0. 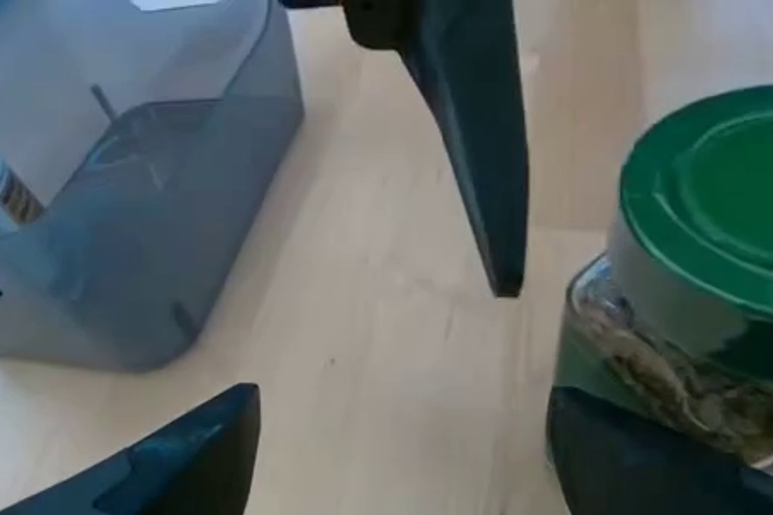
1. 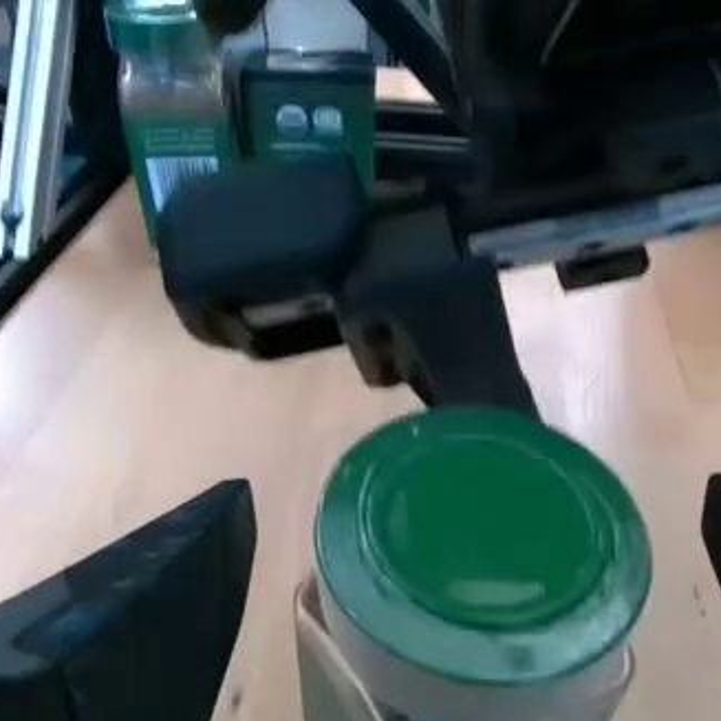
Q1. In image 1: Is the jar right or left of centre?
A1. left

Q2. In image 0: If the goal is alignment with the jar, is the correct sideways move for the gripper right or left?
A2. right

